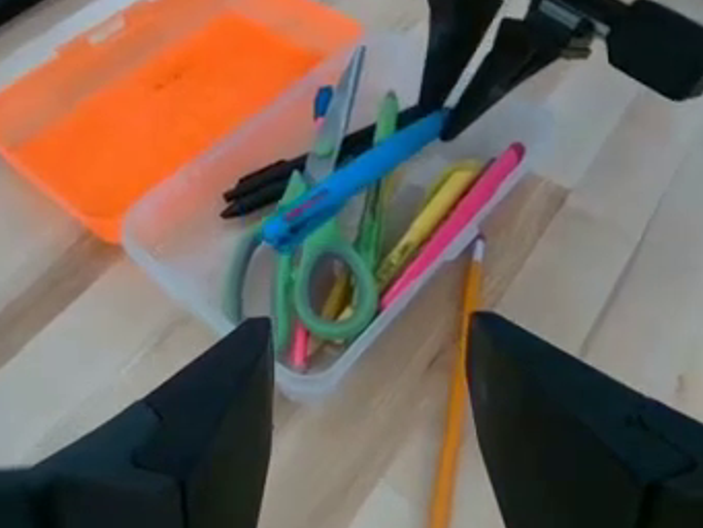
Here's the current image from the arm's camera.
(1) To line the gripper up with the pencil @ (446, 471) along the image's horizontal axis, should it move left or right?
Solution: right
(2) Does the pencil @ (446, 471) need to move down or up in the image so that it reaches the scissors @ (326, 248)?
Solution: up
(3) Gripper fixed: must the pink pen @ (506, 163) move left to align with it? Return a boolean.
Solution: true
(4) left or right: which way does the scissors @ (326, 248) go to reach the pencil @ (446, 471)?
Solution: right
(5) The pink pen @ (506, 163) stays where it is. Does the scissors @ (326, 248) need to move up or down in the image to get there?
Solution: up
